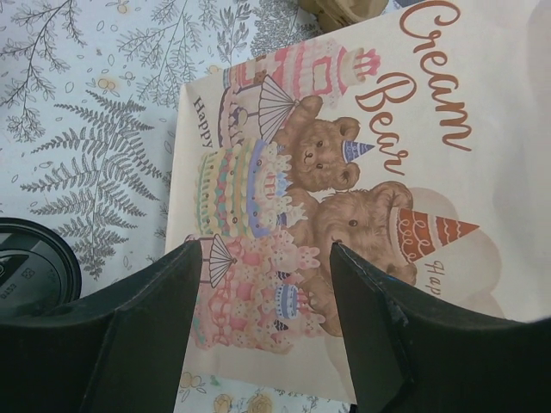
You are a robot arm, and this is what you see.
What's the horizontal offset of the paper bag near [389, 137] from the tool tip in this view?
=> 2.4 inches right to line up with the paper bag.
How far ahead along the tool axis is the paper bag from the TCP?
=> 2.1 inches along the approach axis.
distance left right from fingers to the black lid?
=> It comes to 6.4 inches left.
How far is the black lid from where the picture was taken?
=> Around 9.4 inches.
